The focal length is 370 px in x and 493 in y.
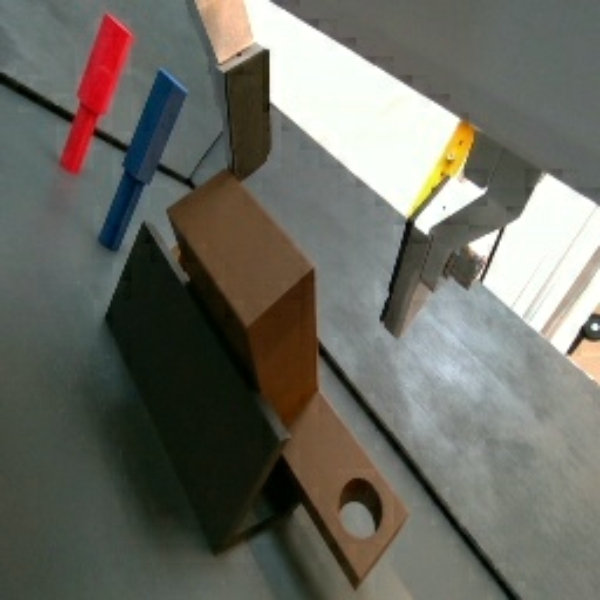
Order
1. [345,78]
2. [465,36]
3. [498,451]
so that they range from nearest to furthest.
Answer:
[465,36], [498,451], [345,78]

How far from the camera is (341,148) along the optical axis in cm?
64.3

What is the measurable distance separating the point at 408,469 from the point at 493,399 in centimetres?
10.6

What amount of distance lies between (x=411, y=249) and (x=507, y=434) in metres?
0.308

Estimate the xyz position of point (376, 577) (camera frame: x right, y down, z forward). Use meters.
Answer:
(0.046, 0.114, 0.200)

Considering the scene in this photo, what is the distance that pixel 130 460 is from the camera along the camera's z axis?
15.2 cm

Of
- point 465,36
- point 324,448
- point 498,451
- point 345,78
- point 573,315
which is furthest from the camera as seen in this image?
point 345,78

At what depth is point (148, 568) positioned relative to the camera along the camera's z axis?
0.126m

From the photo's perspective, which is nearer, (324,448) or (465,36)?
(465,36)

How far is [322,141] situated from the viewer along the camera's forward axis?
662 mm

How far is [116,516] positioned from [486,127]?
0.472 feet

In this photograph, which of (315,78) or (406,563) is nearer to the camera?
(406,563)

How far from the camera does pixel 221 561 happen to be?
0.479 feet

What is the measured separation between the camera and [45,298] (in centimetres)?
18.5

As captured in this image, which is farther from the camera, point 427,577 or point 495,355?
point 495,355

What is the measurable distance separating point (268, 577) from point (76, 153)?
29.2 centimetres

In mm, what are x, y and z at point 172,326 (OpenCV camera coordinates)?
(-57, 9, 173)

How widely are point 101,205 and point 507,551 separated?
1.298ft

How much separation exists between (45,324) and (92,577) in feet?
0.326

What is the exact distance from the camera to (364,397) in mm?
363

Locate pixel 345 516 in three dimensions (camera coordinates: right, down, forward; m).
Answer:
(0.032, 0.097, 0.221)

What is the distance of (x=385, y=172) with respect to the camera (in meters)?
0.595

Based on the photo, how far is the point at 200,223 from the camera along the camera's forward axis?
14.6cm
